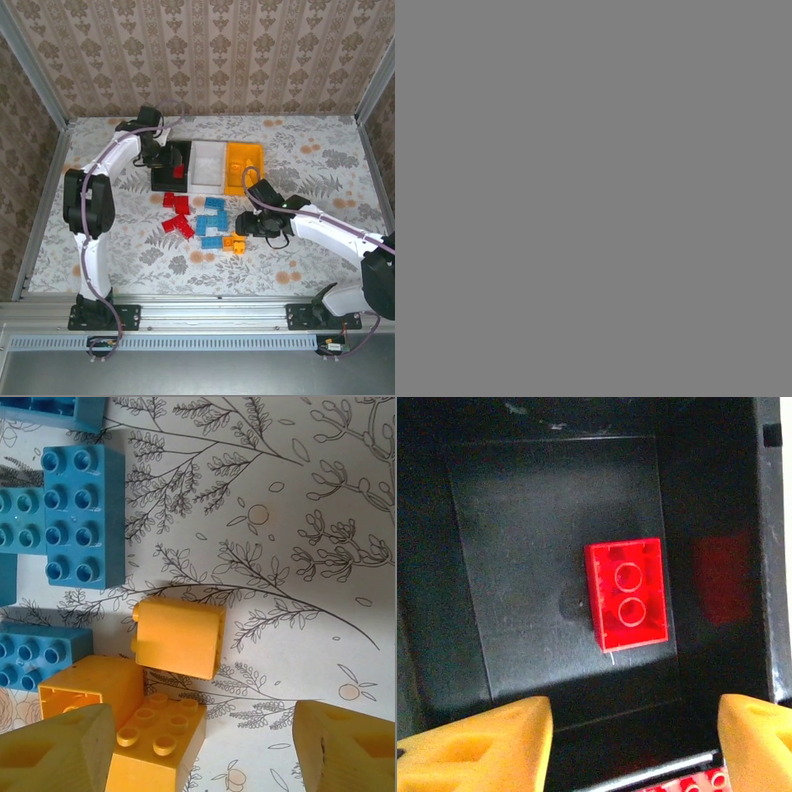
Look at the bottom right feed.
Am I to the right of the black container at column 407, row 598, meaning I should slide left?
Yes
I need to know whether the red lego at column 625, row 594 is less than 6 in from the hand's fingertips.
Yes
